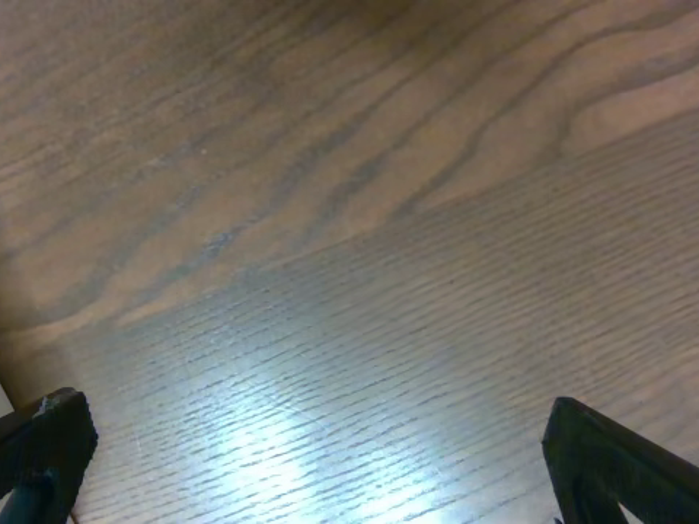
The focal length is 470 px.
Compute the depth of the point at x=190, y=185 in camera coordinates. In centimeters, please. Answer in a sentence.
The point at x=190, y=185 is at a depth of 21.1 cm.
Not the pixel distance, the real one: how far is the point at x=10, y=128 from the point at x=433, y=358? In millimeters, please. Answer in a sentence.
distance from the point at x=10, y=128 to the point at x=433, y=358 is roughly 224 mm
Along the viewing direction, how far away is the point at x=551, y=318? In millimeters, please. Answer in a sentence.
The point at x=551, y=318 is at a depth of 226 mm.
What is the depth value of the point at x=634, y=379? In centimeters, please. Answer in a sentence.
Along the camera's viewing axis, the point at x=634, y=379 is 23.3 cm out.
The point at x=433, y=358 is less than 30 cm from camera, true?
Yes
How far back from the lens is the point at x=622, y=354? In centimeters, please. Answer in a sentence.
The point at x=622, y=354 sits 23.0 cm from the camera.
